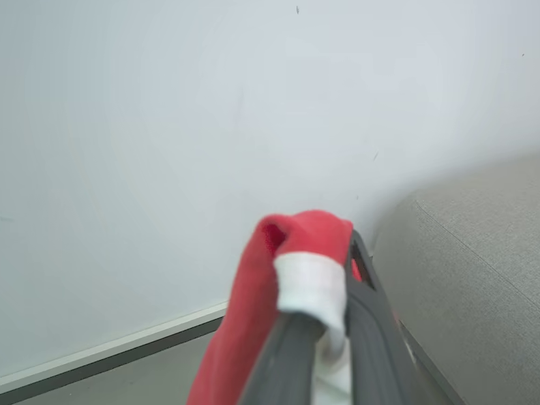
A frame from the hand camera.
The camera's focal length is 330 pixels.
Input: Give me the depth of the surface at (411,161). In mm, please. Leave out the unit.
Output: 732
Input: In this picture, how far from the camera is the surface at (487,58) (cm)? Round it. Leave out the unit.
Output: 67
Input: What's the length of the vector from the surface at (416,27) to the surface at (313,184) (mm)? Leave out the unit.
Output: 332
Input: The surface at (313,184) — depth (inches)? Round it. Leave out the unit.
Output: 26
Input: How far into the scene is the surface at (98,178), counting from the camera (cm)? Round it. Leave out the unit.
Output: 50
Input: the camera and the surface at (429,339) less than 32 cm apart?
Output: No
